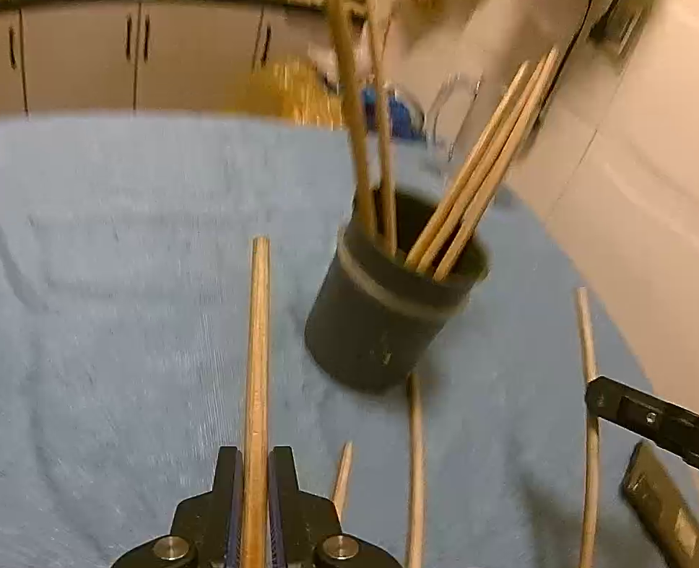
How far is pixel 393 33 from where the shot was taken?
1142 millimetres

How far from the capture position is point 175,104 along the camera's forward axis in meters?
1.268

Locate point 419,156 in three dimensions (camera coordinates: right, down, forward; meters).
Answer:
(0.100, -0.176, 0.590)

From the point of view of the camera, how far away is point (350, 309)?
0.240 m

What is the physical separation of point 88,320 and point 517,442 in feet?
0.970

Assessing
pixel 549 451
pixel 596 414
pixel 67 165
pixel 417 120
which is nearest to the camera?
pixel 596 414

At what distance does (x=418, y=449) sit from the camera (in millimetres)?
247

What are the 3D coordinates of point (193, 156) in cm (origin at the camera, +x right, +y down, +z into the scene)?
(-15.0, -13.2, 41.1)

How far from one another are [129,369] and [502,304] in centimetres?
31.9

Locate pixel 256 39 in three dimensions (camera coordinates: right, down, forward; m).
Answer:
(-0.244, -0.768, 1.206)

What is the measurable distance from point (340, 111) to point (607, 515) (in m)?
0.828

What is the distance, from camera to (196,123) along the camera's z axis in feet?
1.539

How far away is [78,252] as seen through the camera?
0.271 meters

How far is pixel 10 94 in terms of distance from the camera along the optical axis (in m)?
1.001

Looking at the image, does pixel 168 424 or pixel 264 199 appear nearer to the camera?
pixel 168 424

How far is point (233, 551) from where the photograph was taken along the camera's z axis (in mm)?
76

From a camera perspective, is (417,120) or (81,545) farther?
(417,120)

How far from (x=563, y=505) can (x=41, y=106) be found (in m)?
1.560

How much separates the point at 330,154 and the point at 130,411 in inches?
14.90

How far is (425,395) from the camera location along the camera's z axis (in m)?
0.284

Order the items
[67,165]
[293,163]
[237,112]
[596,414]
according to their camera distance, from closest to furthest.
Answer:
[596,414]
[67,165]
[293,163]
[237,112]

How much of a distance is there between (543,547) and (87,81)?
1.494 meters
